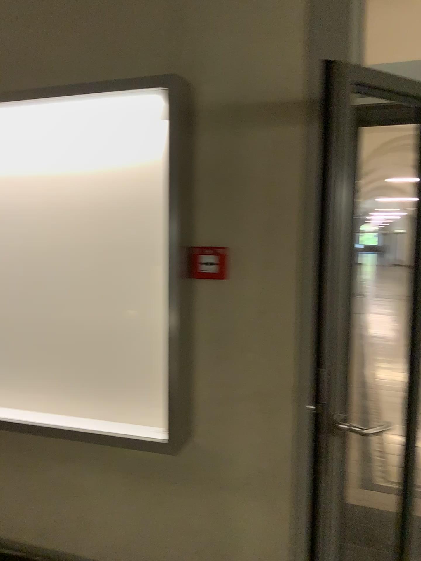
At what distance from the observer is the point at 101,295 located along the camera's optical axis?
2.08 metres

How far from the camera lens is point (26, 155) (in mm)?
2156

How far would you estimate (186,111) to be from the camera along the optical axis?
1.83 meters

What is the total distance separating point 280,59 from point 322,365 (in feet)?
3.81

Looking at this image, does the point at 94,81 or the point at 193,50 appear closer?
the point at 193,50

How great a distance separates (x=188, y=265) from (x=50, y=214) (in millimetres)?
738

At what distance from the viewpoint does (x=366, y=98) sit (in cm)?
138

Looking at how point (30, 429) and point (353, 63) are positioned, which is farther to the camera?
point (30, 429)

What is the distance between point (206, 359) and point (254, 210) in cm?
66

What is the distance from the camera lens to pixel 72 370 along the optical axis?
2162mm

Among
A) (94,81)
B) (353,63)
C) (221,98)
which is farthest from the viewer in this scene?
(94,81)

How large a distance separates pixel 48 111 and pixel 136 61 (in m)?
0.43

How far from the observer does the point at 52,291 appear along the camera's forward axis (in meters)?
2.17

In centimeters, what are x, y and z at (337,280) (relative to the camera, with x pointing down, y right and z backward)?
(2, 38, -139)

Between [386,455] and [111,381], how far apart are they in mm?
2342

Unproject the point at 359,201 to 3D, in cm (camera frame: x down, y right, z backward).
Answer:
(-31, 64, -201)

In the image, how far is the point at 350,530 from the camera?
254cm

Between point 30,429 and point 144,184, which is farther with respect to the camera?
point 30,429

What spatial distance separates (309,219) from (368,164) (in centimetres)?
48

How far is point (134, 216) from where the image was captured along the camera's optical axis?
201cm

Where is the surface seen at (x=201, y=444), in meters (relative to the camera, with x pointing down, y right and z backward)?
(0.74, -0.03, -2.02)

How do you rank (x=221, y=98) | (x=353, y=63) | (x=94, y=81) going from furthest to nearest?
(x=94, y=81)
(x=221, y=98)
(x=353, y=63)

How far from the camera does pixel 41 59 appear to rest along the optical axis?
2.14 meters
